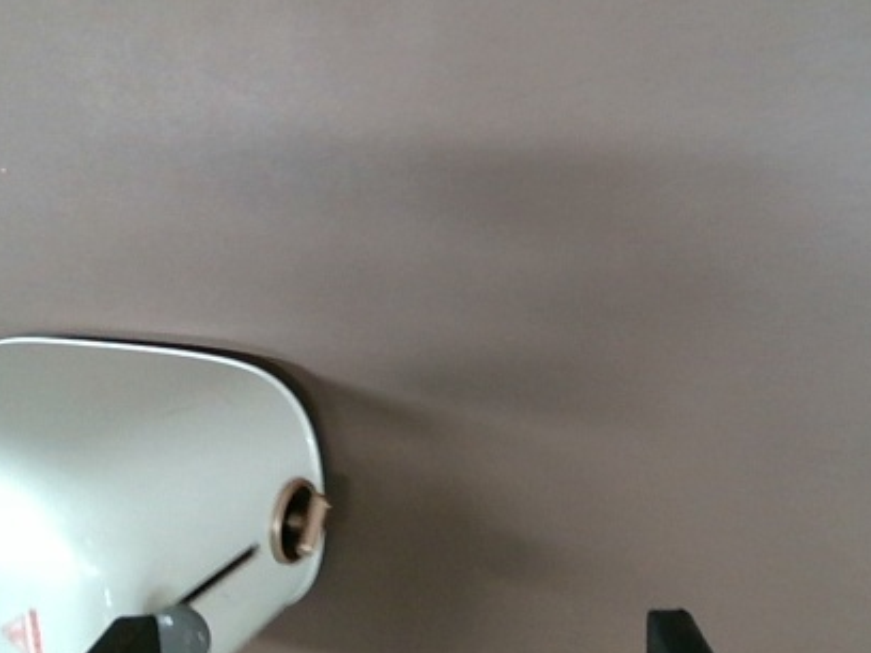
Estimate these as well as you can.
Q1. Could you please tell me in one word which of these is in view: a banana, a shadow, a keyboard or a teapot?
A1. Shadow

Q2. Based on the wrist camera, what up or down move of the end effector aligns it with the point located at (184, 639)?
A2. I'd say 7.2 centimetres down.

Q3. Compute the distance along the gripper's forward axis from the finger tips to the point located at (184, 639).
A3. 12.0 centimetres from the fingertips.

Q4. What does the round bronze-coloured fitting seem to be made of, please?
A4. Metal, by the look of it

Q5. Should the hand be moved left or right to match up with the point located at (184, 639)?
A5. Left, as far as I can tell.

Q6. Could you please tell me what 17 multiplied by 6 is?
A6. It is 102

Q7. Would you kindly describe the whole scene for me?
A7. A glossy, pale object with a rounded edge and a round bronze-coloured fitting sits at the lower left on a plain brownish-grey surface. Soft shadows stretch across the surface, which is otherwise mostly empty. Dark gripper tips show along the bottom edge.

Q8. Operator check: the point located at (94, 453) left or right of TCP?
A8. Hmm, left.

